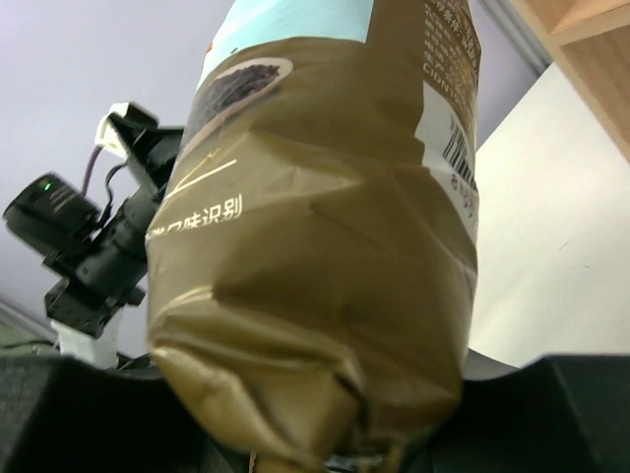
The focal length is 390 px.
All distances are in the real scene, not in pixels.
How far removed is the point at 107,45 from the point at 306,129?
2.378 feet

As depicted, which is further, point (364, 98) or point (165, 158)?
point (165, 158)

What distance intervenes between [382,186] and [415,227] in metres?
0.010

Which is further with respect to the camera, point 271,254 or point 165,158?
point 165,158

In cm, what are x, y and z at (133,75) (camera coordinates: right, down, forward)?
(-31.8, -28.3, 65.5)

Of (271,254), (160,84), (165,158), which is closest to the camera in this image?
(271,254)

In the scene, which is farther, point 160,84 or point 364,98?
point 160,84

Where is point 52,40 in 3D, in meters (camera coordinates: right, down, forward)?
(-0.433, -0.325, 0.620)

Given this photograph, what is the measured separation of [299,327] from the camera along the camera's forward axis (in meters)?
0.060

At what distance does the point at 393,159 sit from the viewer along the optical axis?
7.8cm

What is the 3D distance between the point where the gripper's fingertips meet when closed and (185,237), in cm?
8.1

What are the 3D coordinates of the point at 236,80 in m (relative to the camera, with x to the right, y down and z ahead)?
(-0.020, -0.040, 0.095)

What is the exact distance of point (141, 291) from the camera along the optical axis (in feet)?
1.307

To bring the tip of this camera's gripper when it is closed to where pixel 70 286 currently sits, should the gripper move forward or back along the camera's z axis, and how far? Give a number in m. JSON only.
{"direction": "forward", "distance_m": 0.211}

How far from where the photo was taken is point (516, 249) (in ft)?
1.656

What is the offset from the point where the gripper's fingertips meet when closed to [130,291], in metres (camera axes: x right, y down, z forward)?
(-0.185, 0.031, 0.230)

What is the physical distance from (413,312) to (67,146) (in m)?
0.762

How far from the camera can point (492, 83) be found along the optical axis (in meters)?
0.787

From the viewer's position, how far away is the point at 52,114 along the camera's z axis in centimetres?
64.2

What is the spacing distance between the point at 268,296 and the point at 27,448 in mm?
36

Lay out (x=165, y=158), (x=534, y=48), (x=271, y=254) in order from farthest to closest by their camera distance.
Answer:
(x=534, y=48)
(x=165, y=158)
(x=271, y=254)

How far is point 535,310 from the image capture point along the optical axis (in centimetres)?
42.0

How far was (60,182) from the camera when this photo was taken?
13.34 inches

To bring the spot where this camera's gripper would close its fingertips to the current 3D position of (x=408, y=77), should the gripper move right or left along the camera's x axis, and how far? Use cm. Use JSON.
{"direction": "right", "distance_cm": 2.3}

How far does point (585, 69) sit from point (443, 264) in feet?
1.223

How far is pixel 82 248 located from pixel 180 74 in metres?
0.441

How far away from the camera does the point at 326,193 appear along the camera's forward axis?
0.069 meters
